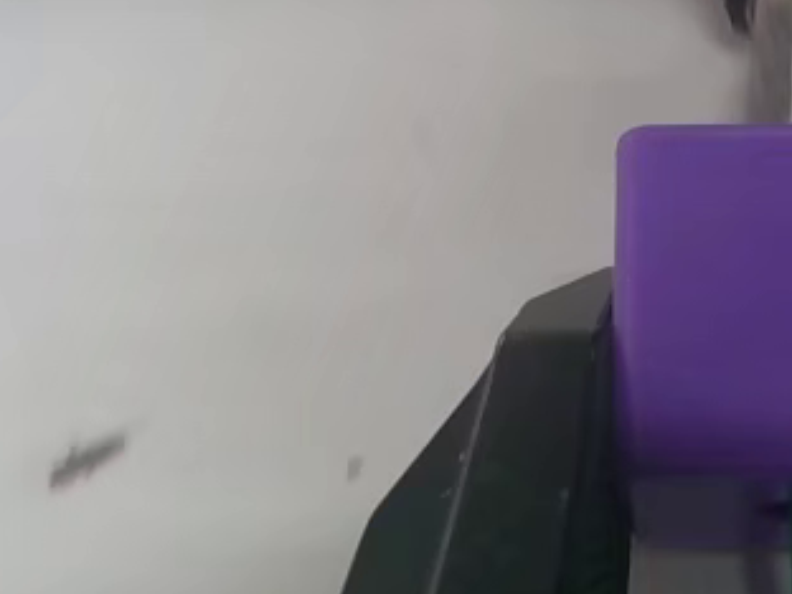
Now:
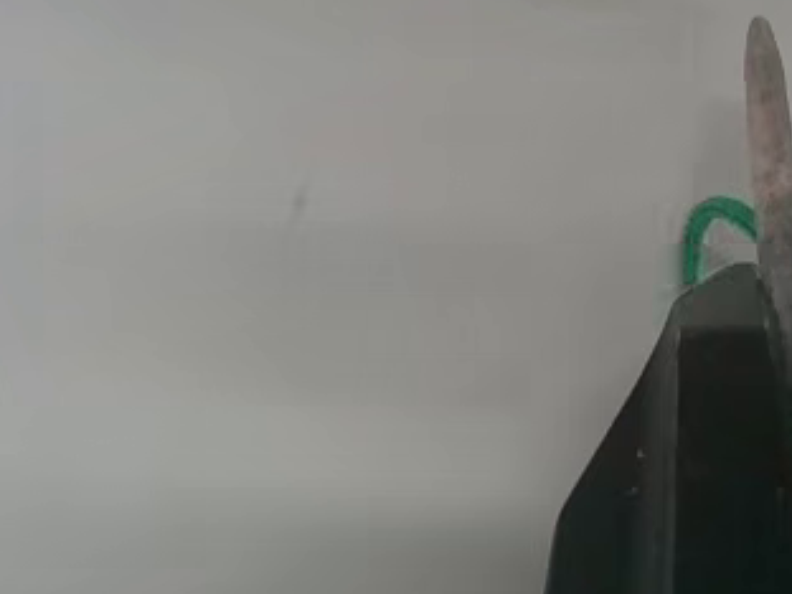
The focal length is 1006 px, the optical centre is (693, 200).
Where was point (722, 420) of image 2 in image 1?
on the gripper
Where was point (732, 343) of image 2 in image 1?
on the gripper
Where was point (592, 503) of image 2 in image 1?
on the gripper
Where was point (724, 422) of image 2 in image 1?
on the gripper
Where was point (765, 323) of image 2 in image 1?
on the gripper
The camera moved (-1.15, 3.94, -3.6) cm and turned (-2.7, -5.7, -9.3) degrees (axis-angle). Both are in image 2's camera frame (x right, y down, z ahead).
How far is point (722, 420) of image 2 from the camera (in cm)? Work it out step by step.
Same point in image 1: it moves with the camera, so can't triangulate
Estimated depth: about 6.9 cm
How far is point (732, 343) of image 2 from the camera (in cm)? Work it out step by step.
Same point in image 1: it moves with the camera, so can't triangulate
Estimated depth: about 7.7 cm
